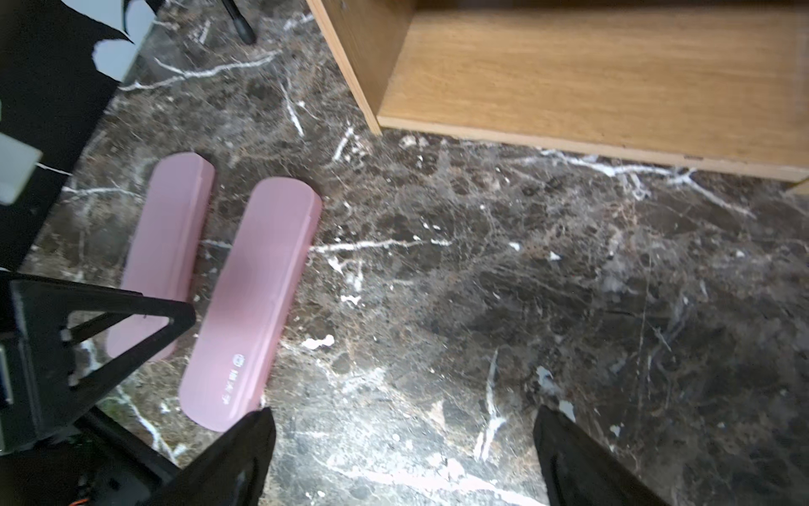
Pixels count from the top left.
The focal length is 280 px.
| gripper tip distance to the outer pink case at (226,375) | 217 millimetres |
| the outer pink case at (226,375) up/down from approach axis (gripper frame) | 106 millimetres down |
